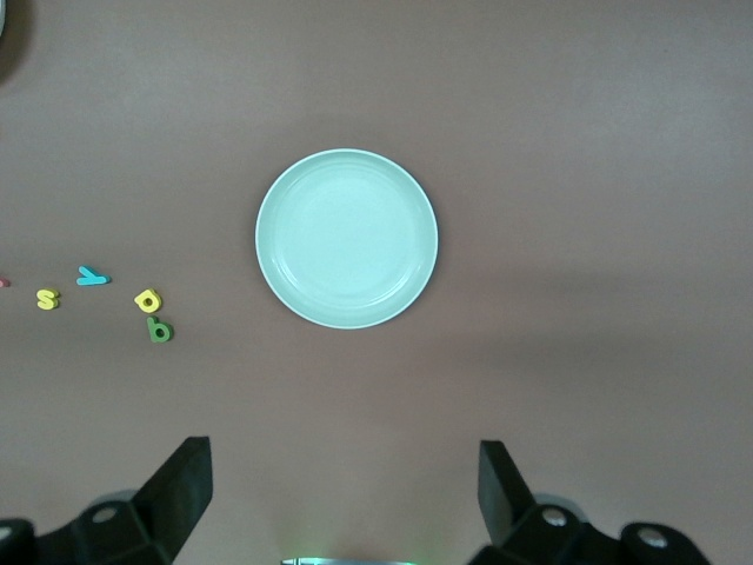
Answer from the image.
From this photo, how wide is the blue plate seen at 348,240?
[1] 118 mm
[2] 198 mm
[2] 198 mm
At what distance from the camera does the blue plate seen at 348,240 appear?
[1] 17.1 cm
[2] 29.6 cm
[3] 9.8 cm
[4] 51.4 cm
[4] 51.4 cm
